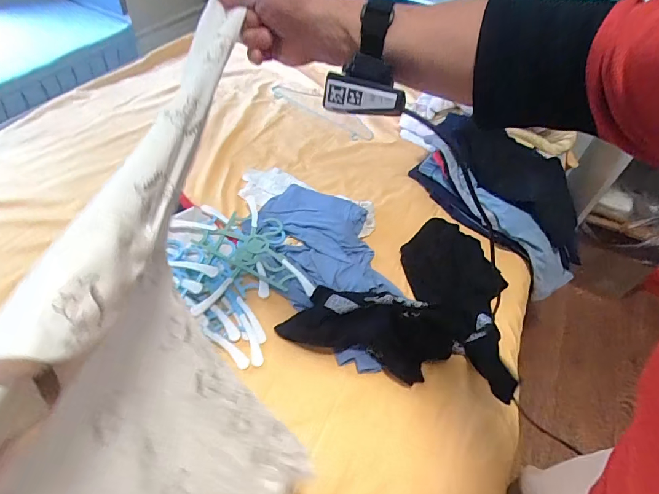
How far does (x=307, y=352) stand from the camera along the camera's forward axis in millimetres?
767

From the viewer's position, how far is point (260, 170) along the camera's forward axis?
1.126 metres

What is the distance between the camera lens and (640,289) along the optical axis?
59.15 inches

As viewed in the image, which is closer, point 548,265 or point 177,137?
point 177,137

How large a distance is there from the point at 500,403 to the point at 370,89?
2.078 ft

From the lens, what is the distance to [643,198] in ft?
4.327

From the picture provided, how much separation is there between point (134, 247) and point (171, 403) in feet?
0.607

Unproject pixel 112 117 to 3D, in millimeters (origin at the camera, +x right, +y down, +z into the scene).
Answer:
(-636, -381, 1185)

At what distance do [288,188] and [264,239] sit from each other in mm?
193

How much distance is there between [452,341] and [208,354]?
538mm

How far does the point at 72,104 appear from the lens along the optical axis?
1.259 meters

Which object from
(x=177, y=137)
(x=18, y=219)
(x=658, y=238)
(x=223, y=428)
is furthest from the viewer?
(x=658, y=238)

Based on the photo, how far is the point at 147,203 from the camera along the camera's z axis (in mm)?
278

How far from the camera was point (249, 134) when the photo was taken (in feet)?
4.252

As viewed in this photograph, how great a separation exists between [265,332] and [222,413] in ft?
1.178

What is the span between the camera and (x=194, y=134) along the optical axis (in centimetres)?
32.6

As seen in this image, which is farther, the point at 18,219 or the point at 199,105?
the point at 18,219

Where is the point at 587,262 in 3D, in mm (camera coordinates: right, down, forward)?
(915, 55, 1430)

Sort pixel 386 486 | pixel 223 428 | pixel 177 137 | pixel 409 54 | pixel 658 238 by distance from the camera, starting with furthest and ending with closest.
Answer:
pixel 658 238 → pixel 386 486 → pixel 223 428 → pixel 409 54 → pixel 177 137

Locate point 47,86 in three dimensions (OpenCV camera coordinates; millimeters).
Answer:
(-905, -515, 1295)

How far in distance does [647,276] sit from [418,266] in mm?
1101

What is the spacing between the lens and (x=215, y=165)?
111.9 cm
